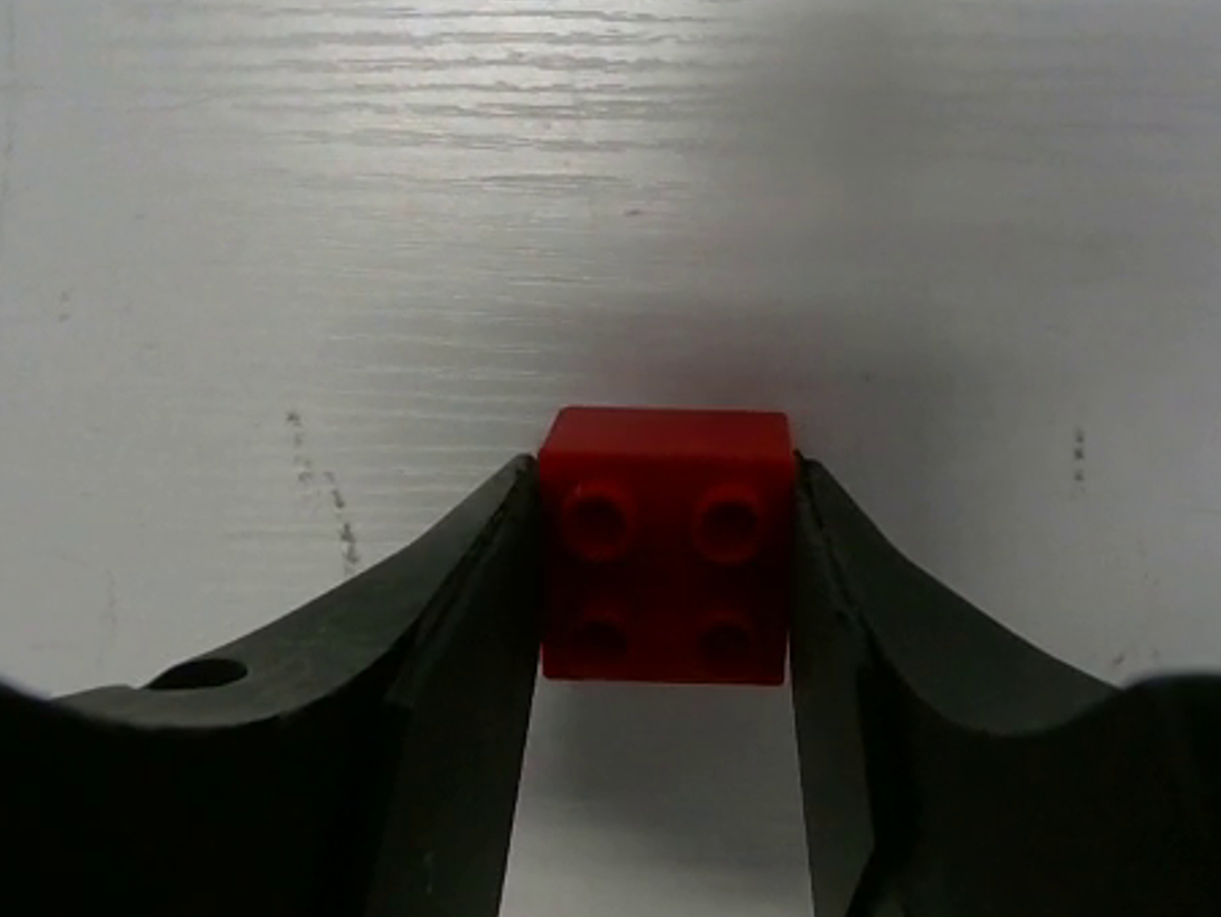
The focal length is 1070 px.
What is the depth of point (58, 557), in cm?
15.6
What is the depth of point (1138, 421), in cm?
14.4
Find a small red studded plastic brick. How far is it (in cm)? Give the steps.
Pixel: (668, 500)
Edges: (662, 682), (668, 411)
Span in pixels = √((668 - 662)² + (682 - 411)²) = 271 px
Real span ≈ 3.5 cm
Distance from the camera = focal length · real span / span in pixels = 1070 · 3.5 / 271 = 13.8 cm
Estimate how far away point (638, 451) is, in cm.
13.0
